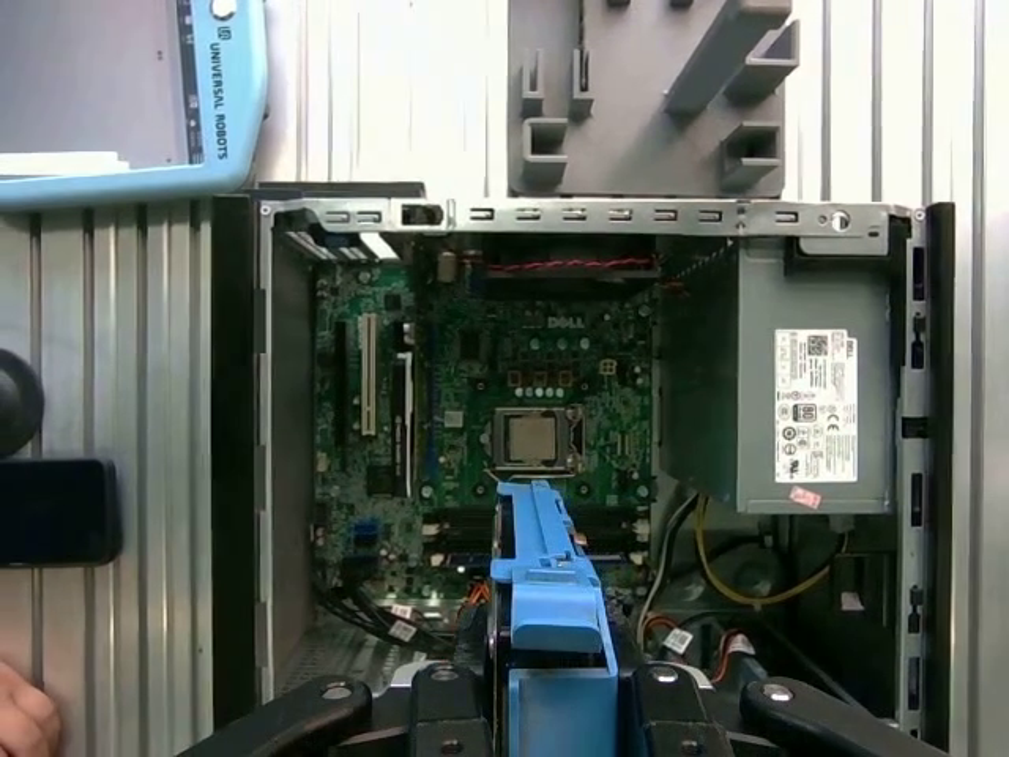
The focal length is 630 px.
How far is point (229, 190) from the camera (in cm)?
43.0
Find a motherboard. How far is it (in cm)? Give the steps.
Pixel: (457, 387)
Edges: (317, 424), (651, 424)
Size in pixels = 651 - 317 = 334 px
Real size: about 24.3 cm
Distance from the camera = focal length * real size / size in pixels = 630 * 24.3 / 334 = 45.8 cm
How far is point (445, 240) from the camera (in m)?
0.318
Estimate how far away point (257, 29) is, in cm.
42.5
